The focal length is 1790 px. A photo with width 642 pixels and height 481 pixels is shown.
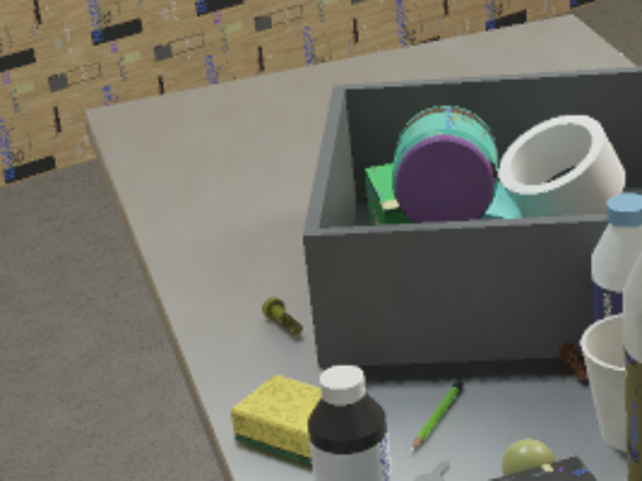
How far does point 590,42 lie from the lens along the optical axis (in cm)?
200.4

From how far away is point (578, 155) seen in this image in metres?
1.564

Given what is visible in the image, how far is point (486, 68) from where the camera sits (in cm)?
196.7

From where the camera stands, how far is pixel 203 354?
58.33 inches

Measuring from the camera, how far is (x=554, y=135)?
155.4 cm

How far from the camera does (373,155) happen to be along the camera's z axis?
167.1cm

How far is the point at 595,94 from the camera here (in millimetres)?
1624

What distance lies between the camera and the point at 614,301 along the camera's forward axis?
133.1 centimetres

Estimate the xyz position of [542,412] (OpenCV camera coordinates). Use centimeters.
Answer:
(16.7, 13.0, 135.4)

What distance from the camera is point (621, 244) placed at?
131.7 centimetres
